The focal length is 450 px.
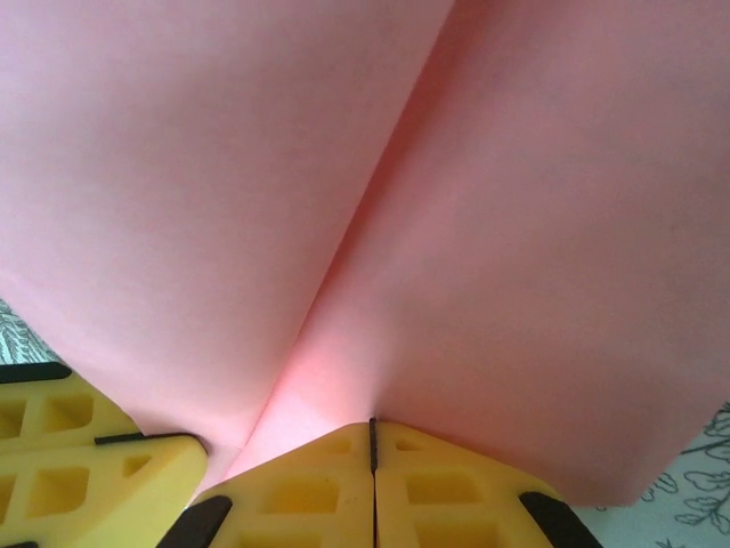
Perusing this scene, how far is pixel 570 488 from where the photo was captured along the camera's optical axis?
74mm

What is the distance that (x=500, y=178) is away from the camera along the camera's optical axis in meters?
0.063

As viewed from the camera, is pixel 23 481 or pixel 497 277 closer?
pixel 497 277

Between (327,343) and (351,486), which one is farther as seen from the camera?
(327,343)

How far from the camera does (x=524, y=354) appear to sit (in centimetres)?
7.0

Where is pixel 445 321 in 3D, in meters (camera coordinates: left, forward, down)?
(-0.013, 0.076, 0.008)

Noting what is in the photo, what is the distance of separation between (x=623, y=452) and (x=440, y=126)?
57 mm

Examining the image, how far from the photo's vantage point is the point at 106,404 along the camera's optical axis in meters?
0.111

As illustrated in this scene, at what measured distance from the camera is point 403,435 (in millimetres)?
83

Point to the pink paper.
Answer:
[205,171]

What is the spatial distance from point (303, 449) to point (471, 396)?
0.031 metres

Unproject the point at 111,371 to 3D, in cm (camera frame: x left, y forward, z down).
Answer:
(5.3, 9.1, 2.0)

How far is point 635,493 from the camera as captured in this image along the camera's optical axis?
69 mm

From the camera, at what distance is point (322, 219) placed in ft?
0.258

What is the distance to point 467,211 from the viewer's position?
67mm

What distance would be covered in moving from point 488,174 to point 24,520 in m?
0.109

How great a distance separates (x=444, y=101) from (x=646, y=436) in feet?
0.188
